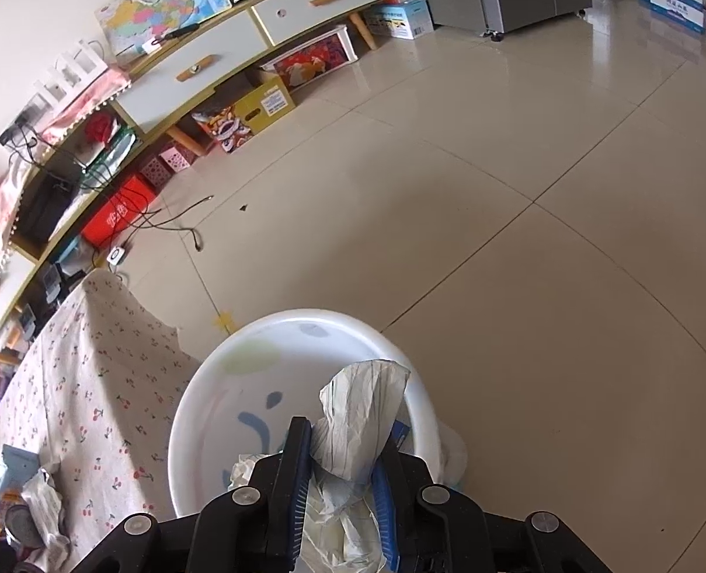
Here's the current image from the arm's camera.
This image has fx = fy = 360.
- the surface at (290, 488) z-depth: 7.4 cm.
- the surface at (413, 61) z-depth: 103.1 cm.
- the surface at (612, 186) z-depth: 56.7 cm.
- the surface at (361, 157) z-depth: 80.4 cm.
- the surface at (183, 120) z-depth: 97.3 cm.
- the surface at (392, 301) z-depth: 58.1 cm.
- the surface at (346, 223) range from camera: 70.5 cm.
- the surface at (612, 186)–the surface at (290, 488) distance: 77.4 cm.
